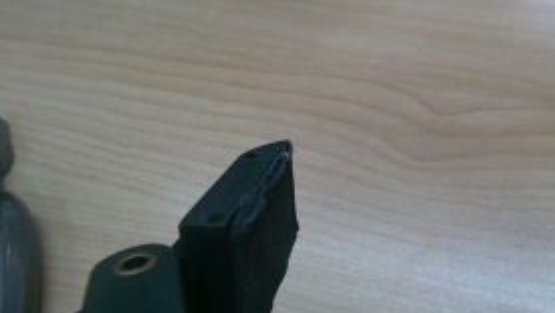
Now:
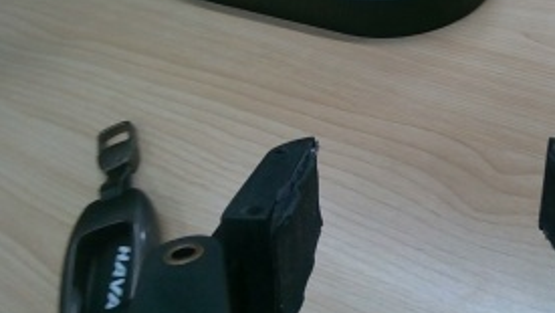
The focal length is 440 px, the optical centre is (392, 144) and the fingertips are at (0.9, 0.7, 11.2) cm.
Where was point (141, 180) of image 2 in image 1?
[14, 181]
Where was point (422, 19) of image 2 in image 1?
out of view
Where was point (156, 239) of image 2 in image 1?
[33, 247]
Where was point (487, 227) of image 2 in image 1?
[430, 176]
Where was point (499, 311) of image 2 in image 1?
[453, 268]
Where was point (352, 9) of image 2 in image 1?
out of view
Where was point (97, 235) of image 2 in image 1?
out of view
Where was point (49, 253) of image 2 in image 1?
out of view
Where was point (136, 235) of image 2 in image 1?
out of view
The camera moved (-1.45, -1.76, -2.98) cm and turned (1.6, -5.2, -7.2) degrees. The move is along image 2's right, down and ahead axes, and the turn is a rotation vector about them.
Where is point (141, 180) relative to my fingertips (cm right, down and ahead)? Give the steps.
Same point in image 1: (14, 181)
Lens distortion: small
Corrected for the turn = (14, 181) rotated by (-1.6, 5.2, 7.2) degrees = (76, 148)
Shift in x = 76 − 141 = -65 px
Pixels from centre = 76 − 392 = -316 px
Depth = (focal length × move right − pixels from centre × move ahead) / shift = (440 × (-1.45) − (-316) × (-2.98)) / (-65) = (-638 − 941.68) / (-65) = -1579.68 / (-65) = 24.3 cm
Right of the camera = (x − centre x) × depth / focal length = (141 − 392) × 24.3 / 440 = -13.9 cm
Down from the camera = (y − centre y) × depth / focal length = (180 − 144) × 24.3 / 440 = 2.0 cm
From the fingertips = (right, down, depth) − fingertips = (-13.9, 2.0, 24.3) − (0.9, 0.7, 11.2) = (-14.8, 1.3, 13.1) cm
Between the fingers? no
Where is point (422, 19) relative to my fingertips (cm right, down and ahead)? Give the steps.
Same point in image 1: out of view, so can't triangulate
Depth ≈ 28.6 cm
Right of the camera = (x − centre x) × depth / focal length = (422 − 392) × 28.6 / 440 = 1.9 cm
Down from the camera = (y − centre y) × depth / focal length = (19 − 144) × 28.6 / 440 = -8.1 cm
From the fingertips = (right, down, depth) − fingertips = (1.9, -8.1, 28.6) − (0.9, 0.7, 11.2) = (1.0, -8.8, 17.4) cm
Between the fingers? no
